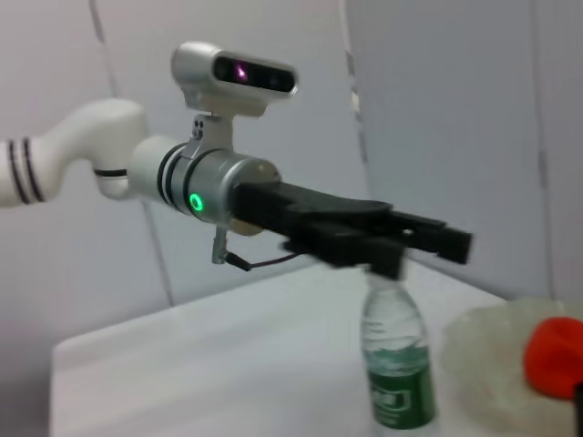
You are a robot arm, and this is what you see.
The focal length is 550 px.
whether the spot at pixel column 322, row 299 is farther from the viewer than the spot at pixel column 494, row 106 Yes
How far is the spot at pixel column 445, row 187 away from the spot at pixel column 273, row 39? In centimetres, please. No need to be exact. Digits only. 38
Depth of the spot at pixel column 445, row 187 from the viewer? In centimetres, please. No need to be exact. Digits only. 84
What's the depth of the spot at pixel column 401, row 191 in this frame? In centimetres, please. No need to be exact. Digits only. 96
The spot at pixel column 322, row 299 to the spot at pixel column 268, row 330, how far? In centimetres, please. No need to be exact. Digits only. 12
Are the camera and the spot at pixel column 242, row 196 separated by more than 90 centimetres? No
